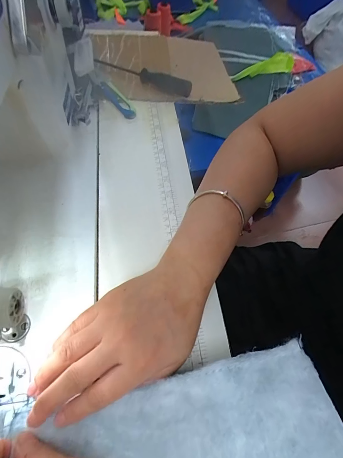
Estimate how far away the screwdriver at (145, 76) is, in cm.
43.8
